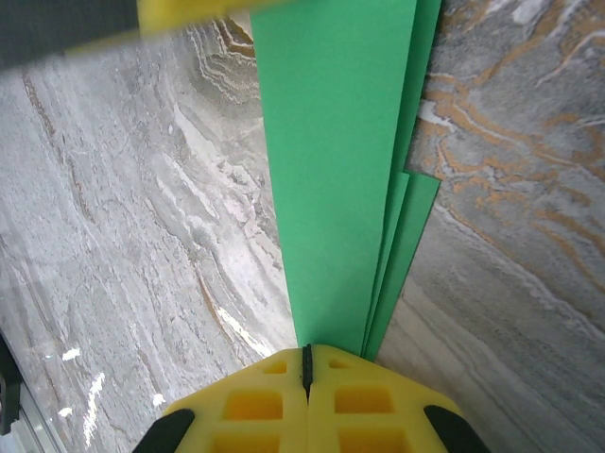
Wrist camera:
**What's the depth of pixel (542, 202) in this frame? Roughly is fine.**
Around 6cm.

**Distance between the green plane seen at (332, 170) and pixel (415, 379) please
Roughly is fine.**
Looks like 5cm.

**What's the camera depth reading for the green plane seen at (332, 170)? Roughly is fine.**
The depth is 8cm.

**Does the camera see pixel (189, 305) at a greater distance than pixel (316, 333)? Reply YES or NO.**
YES.

**Am I right that pixel (34, 209) is closer to the camera than pixel (458, 186), or not? Reply YES or NO.**
NO.

